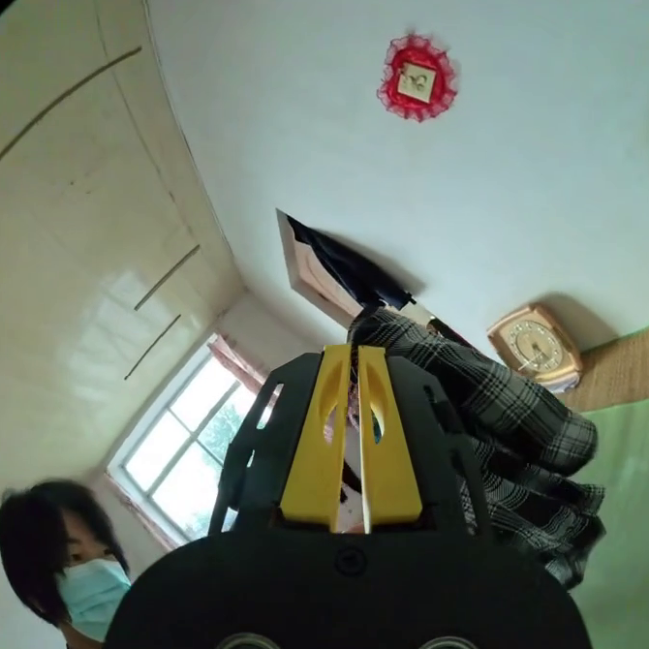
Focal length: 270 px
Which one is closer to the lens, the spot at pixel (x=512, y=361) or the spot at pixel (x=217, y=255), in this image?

The spot at pixel (x=512, y=361).

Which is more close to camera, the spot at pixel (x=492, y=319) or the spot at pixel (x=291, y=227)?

The spot at pixel (x=492, y=319).

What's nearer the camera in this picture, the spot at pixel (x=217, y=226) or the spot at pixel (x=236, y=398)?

The spot at pixel (x=217, y=226).

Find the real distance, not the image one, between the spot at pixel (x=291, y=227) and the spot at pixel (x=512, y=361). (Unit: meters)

Approximately 1.70 m.

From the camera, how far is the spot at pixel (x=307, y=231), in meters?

Approximately 1.70 m.

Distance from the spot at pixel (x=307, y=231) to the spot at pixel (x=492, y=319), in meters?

Approximately 1.20 m.

